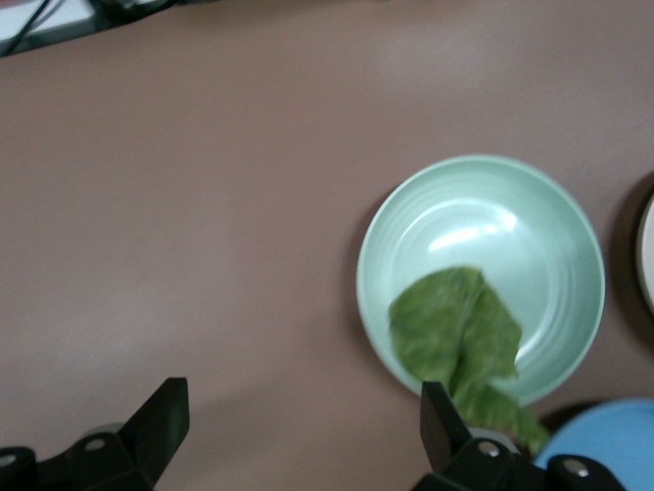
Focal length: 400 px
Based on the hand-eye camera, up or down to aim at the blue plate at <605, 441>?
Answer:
Down
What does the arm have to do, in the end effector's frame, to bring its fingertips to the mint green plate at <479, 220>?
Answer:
Right: 13.6cm, then up: 7.2cm, then forward: 17.7cm
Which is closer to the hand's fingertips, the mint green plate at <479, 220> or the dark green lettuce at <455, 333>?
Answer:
The dark green lettuce
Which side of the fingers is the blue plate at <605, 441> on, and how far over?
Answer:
Right: 23.5cm
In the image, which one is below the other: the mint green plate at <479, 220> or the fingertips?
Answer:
The fingertips
